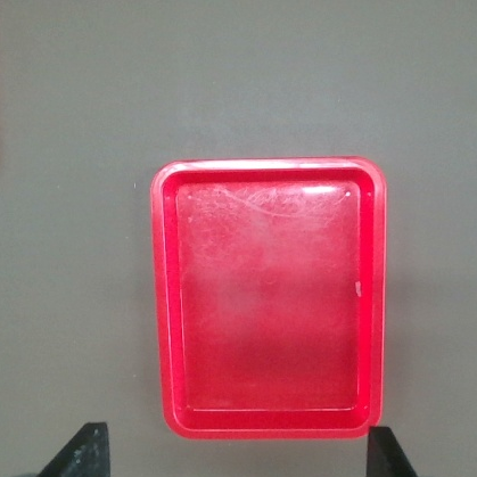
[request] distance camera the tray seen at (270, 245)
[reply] 53.2 cm
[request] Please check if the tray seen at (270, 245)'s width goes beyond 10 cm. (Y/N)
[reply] Y
